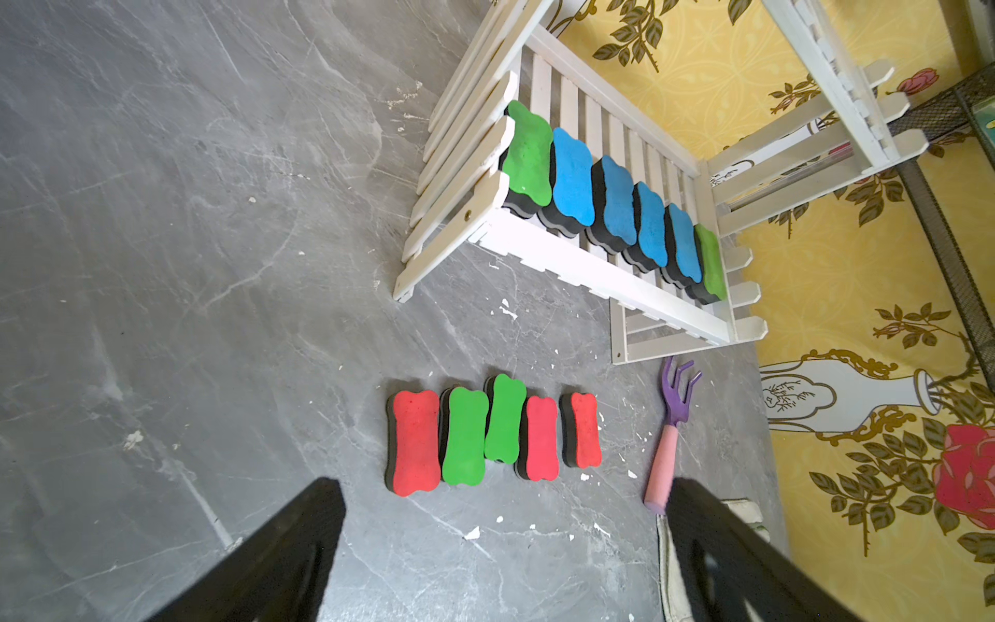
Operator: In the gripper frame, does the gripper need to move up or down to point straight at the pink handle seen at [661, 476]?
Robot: down
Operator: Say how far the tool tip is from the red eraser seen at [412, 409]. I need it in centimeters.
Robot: 19.2 cm
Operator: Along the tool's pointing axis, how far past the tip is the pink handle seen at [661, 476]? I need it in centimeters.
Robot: 22.0 cm
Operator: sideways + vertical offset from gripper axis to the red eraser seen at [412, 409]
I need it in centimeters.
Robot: 6.8 cm to the left, then 10.6 cm down
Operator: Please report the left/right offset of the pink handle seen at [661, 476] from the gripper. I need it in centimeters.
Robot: 19.4 cm to the right
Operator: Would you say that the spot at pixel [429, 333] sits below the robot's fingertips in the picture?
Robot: no
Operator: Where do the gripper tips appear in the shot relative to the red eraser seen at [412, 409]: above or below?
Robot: below
